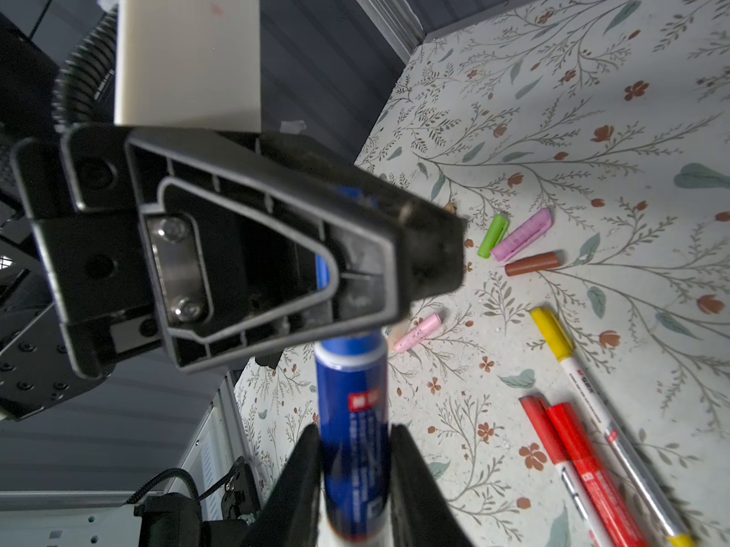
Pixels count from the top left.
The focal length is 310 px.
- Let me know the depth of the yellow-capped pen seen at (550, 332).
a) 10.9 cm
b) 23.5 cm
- b
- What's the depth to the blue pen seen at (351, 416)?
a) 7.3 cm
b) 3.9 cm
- a
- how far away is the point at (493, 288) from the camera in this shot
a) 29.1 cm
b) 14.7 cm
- a
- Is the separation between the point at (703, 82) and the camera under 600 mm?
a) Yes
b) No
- a
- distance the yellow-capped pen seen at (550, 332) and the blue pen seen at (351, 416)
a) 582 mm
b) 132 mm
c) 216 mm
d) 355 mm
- c
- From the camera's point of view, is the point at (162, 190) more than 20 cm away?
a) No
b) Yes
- a
